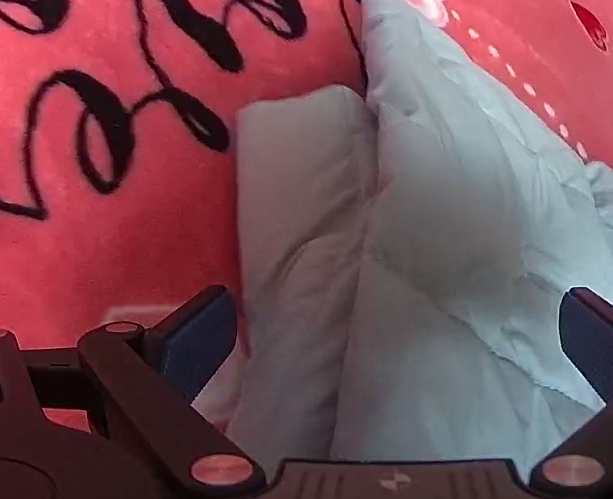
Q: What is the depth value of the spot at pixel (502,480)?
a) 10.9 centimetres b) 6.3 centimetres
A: b
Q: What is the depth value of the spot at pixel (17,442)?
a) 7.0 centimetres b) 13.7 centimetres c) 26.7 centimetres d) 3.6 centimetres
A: a
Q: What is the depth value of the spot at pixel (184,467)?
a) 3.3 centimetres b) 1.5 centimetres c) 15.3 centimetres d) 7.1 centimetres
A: d
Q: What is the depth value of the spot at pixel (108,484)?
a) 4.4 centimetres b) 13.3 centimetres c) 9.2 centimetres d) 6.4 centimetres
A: d
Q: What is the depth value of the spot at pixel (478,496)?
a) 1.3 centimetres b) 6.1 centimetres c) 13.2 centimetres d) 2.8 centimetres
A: b
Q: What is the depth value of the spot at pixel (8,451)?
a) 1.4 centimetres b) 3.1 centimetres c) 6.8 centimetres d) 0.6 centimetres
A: c
